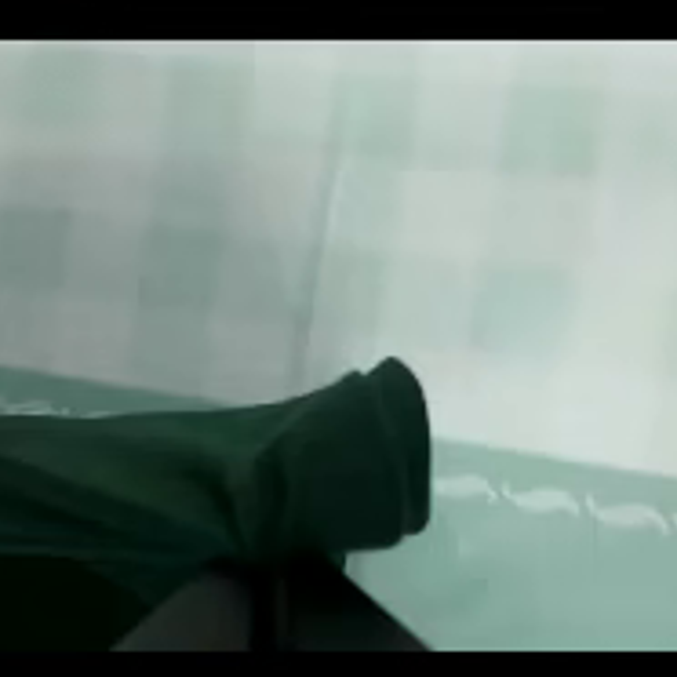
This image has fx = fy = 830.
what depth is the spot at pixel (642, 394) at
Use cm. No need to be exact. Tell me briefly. Roughly 38 cm.
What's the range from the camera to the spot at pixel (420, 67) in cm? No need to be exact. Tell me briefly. Roughly 40 cm from the viewpoint.
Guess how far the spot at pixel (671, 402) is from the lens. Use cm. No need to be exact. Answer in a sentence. Its depth is about 37 cm.
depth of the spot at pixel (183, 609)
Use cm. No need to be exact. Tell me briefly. 14 cm from the camera.
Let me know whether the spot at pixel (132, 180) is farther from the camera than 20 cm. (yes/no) yes
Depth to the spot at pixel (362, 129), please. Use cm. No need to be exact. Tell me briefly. Depth: 40 cm.
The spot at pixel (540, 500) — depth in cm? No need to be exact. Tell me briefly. 38 cm from the camera.
